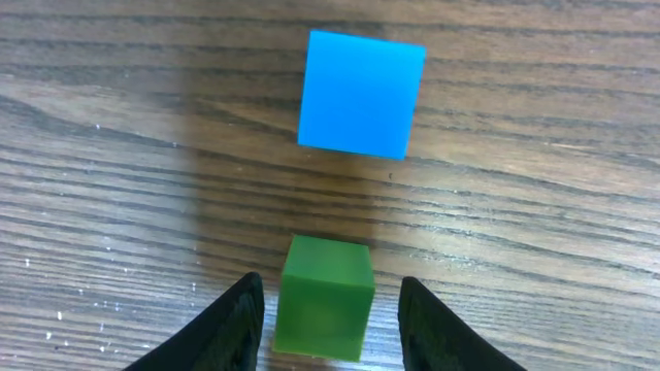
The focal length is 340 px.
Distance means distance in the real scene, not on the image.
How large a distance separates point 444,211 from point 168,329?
4.36 inches

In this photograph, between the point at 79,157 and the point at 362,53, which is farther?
the point at 79,157

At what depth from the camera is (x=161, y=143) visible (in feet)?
0.357

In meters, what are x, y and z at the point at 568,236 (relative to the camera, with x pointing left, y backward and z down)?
(-0.082, -0.115, 0.016)

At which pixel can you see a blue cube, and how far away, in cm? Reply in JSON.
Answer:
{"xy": [361, 94], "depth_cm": 8.0}

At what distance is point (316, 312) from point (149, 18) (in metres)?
0.098

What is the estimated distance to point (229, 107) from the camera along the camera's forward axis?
0.347 feet

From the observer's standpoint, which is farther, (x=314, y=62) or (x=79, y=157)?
(x=79, y=157)

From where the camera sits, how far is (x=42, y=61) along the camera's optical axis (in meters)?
0.103

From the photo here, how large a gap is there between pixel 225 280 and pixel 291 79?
0.074 metres

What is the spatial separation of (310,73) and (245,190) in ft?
0.161

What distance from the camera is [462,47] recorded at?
10.0cm

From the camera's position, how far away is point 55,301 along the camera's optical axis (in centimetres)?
12.5

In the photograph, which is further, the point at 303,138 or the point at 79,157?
the point at 79,157

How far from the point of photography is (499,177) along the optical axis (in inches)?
4.33

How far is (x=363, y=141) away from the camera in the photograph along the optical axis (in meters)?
0.082

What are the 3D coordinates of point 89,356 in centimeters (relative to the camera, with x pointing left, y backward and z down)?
(9.4, -13.1, 6.6)

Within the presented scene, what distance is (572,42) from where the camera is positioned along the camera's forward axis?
99 millimetres

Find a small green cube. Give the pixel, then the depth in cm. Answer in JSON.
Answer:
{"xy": [328, 302], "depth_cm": 8.9}
